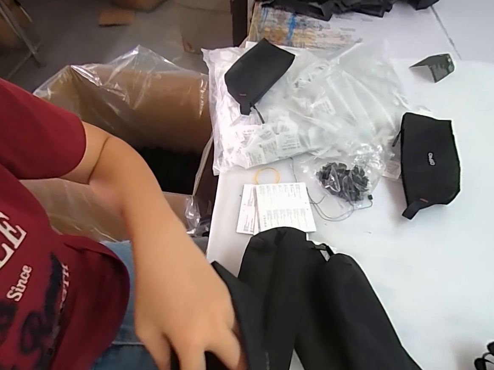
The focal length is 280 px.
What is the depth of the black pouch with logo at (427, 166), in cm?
52.0
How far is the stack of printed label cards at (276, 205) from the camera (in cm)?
49.5
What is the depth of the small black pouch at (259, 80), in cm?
57.7
